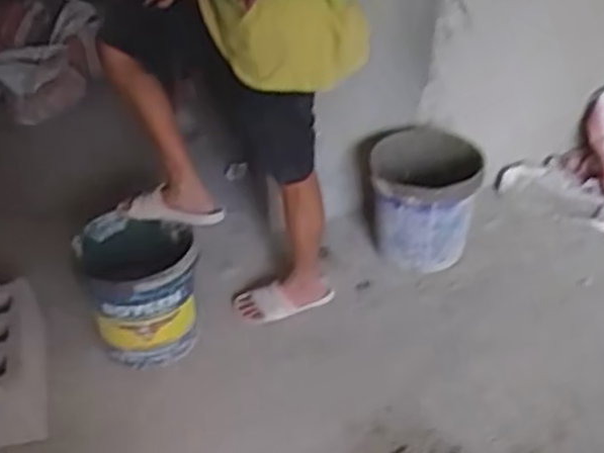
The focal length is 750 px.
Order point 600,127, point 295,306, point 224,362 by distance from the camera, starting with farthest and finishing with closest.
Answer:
1. point 600,127
2. point 295,306
3. point 224,362

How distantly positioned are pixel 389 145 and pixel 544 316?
1.938ft

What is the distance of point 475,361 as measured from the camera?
1784mm

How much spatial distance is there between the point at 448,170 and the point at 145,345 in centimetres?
87.4

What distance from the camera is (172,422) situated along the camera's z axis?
1.698 m

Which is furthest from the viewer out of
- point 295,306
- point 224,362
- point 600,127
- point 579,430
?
point 600,127

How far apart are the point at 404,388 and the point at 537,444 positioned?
30.6cm

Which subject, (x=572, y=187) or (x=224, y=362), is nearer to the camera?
(x=224, y=362)

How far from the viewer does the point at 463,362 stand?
1.762 metres

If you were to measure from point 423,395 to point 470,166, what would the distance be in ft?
1.902

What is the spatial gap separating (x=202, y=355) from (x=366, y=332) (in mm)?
404

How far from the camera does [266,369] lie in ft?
5.778

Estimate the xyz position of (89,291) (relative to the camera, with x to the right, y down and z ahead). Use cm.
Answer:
(-49.9, 15.3, 174.7)

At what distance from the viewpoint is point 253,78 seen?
1642 mm

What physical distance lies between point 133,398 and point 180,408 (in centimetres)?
13.0

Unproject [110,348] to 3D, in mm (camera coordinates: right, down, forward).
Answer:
(-472, 301, 1837)

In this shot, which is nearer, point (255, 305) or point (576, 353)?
point (576, 353)

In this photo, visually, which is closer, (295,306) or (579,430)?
(579,430)

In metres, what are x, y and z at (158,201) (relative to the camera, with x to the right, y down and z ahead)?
(-0.350, -0.060, 1.819)

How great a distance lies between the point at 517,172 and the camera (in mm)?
2297

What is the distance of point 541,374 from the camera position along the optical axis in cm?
169.6

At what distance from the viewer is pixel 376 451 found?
5.377 ft

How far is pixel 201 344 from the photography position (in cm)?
182.8
